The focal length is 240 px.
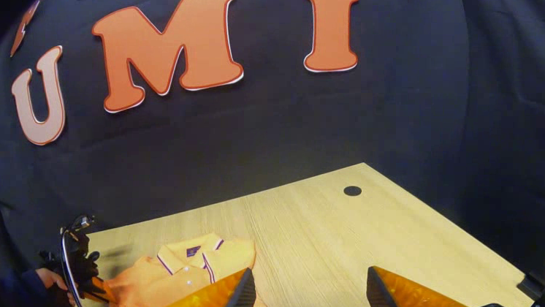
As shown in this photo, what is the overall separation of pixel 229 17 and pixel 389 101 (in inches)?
21.89

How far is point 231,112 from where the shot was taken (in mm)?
580

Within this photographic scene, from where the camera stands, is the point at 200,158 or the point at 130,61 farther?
the point at 200,158

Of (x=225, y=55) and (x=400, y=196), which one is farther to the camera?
(x=400, y=196)

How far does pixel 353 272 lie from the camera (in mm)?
369

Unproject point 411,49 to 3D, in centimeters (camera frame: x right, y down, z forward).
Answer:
(42.9, -40.0, 59.0)

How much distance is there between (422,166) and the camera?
803 millimetres

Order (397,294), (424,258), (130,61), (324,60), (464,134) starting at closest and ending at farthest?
1. (397,294)
2. (424,258)
3. (130,61)
4. (324,60)
5. (464,134)

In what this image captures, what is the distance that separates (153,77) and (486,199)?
1.138 meters

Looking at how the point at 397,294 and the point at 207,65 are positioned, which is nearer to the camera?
the point at 397,294

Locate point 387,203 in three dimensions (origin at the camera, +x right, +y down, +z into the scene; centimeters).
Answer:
(30.3, 14.8, 55.3)

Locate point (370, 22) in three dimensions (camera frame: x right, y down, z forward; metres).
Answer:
(0.258, -0.436, 0.527)

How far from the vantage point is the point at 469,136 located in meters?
0.610

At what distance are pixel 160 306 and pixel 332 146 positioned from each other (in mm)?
669

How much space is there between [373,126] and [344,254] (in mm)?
482

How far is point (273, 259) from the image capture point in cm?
44.1

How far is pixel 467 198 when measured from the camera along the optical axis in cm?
65.4

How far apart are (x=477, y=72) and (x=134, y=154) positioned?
1.084 meters

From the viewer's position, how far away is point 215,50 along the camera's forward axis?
1.608 feet

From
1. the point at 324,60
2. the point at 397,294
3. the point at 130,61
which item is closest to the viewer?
the point at 397,294

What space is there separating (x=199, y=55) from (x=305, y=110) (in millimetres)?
324

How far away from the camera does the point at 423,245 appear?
1.252 feet

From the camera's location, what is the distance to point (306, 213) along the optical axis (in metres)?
0.580
